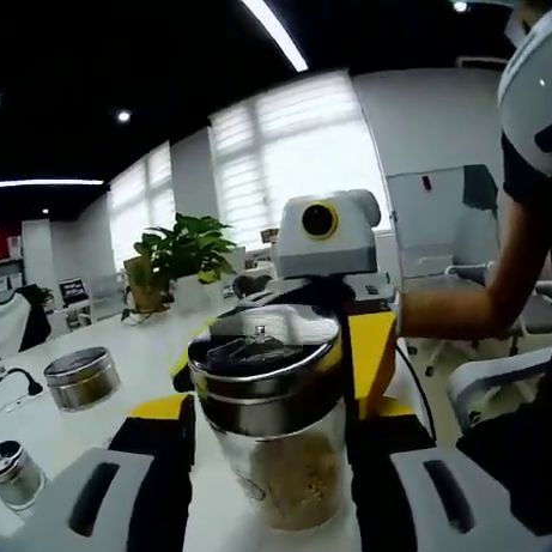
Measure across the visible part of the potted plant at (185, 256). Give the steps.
Real size ≈ 32.8 cm
Edges: (158, 285), (220, 221)
Apparent size = sqrt((220 - 158)^2 + (285 - 221)^2) = 89 px
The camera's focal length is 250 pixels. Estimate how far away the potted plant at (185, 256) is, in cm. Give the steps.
Distance = focal length * real size / apparent size = 250 * 32.8 / 89 = 92.1 cm
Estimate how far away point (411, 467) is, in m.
0.05
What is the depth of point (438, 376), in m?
1.22
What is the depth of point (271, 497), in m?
0.07
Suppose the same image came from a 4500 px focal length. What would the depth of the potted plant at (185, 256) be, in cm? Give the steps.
Distance = focal length * real size / apparent size = 4500 * 32.8 / 89 = 1658.4 cm
